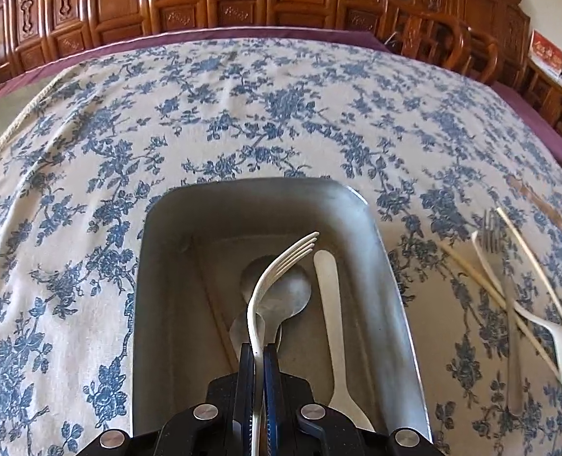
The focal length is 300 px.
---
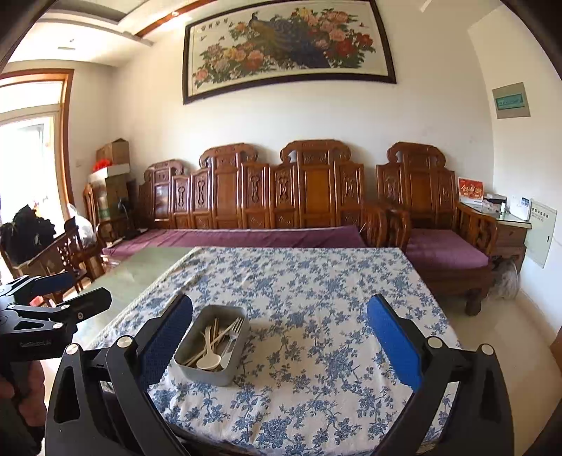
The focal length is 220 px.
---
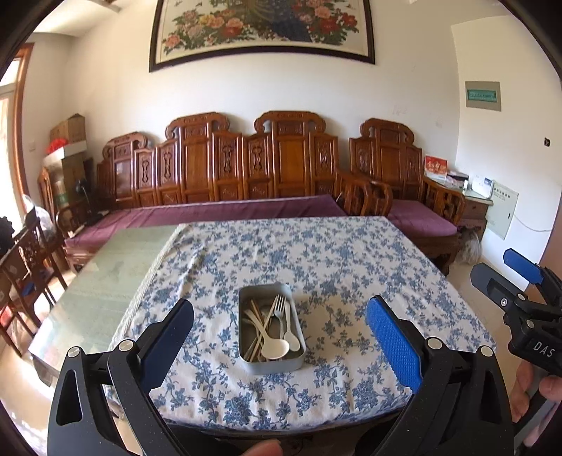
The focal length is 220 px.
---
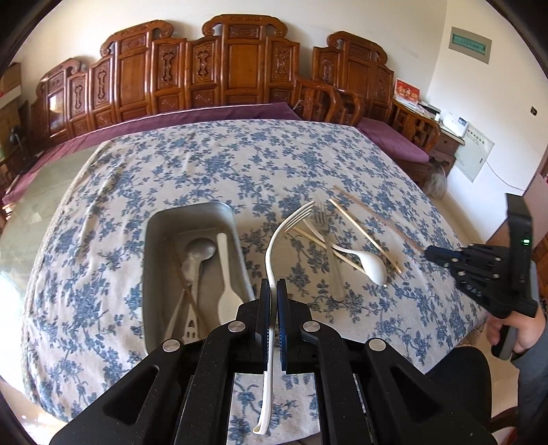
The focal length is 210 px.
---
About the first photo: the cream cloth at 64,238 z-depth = 198 millimeters.
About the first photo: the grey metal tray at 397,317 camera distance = 129 millimeters.
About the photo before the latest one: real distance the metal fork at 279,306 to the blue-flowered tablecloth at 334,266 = 241 millimeters.
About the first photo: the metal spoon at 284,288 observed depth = 182 millimeters.
